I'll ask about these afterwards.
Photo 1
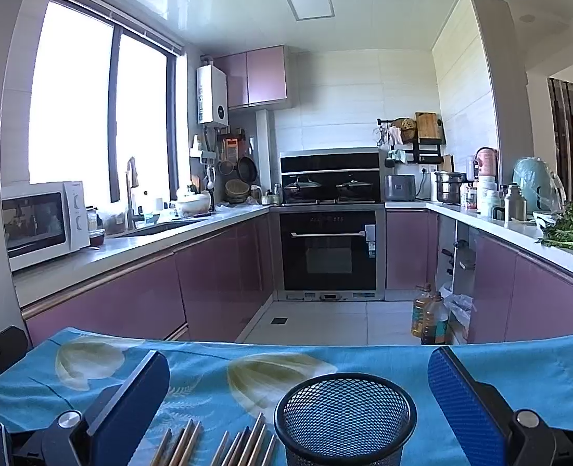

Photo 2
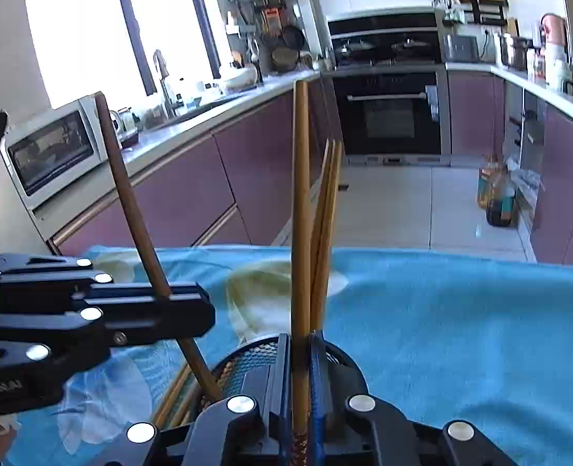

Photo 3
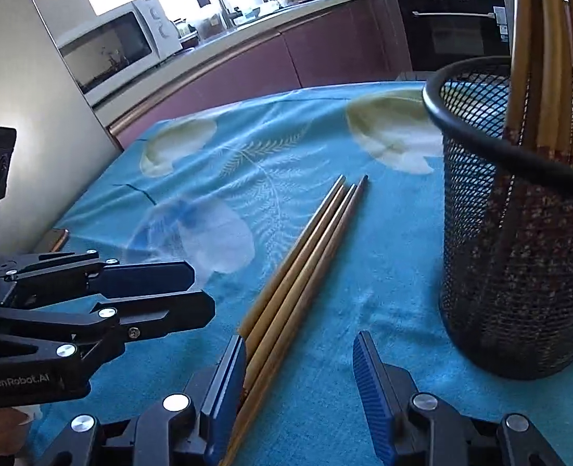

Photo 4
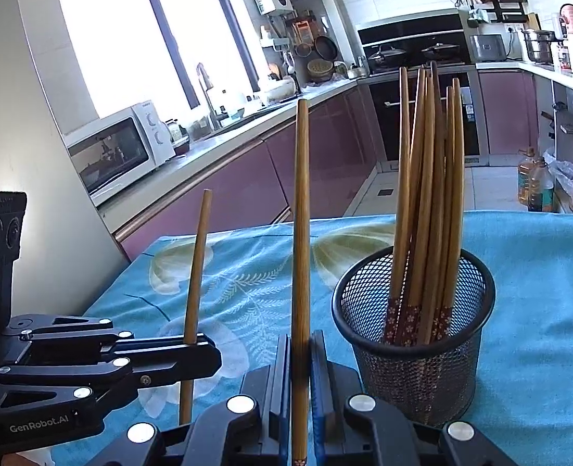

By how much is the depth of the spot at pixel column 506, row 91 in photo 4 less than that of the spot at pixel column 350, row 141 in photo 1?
1.18 m.
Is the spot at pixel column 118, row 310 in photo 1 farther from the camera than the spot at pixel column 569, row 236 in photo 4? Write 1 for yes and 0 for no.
1
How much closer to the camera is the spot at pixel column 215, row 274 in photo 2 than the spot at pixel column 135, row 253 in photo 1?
0.60 m.
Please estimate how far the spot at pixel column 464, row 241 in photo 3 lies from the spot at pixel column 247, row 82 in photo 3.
0.94 m.
